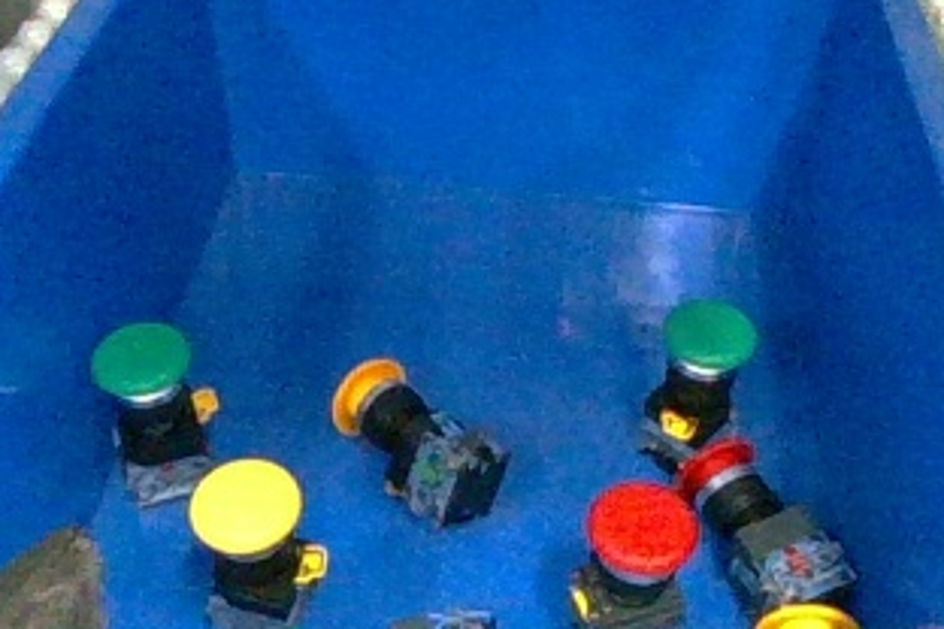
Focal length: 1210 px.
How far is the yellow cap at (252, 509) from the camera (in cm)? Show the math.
Physical size ≈ 4.0 cm
Endpoints: (189, 509), (301, 509)
Size in pixels = 301 - 189 = 112 px
Distance from the camera = focal length · physical size / size in pixels = 1210 · 4.0 / 112 = 43.2 cm
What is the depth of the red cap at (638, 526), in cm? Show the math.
Physical size ≈ 3.8 cm
Endpoints: (605, 493), (680, 568)
Size in pixels = √((680 - 605)² + (568 - 493)²) = 106 px
Distance from the camera = focal length · physical size / size in pixels = 1210 · 3.8 / 106 = 43.4 cm
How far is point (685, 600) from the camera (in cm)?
49.1
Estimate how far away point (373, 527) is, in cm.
51.5
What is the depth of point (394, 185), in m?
0.70
